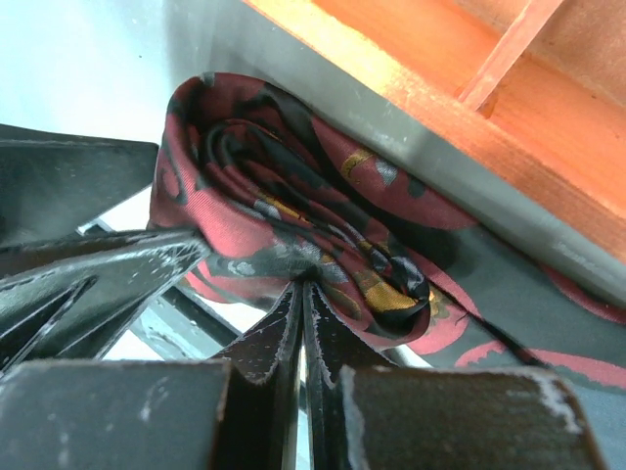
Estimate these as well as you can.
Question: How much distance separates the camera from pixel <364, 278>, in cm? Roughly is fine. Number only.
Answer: 12

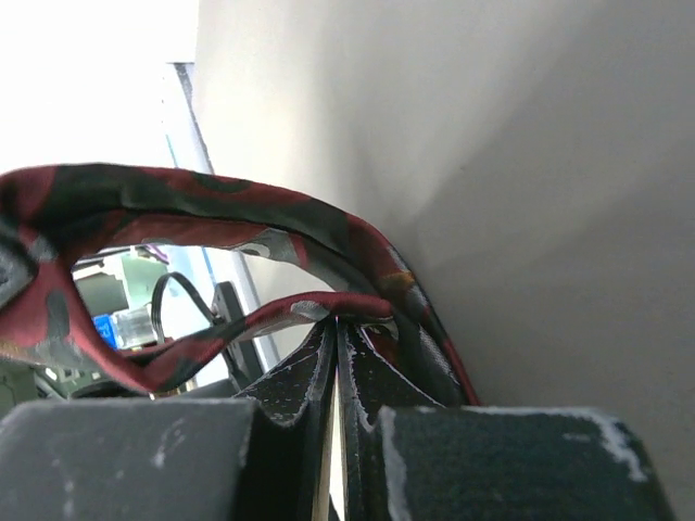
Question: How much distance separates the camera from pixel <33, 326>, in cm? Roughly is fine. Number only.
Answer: 10

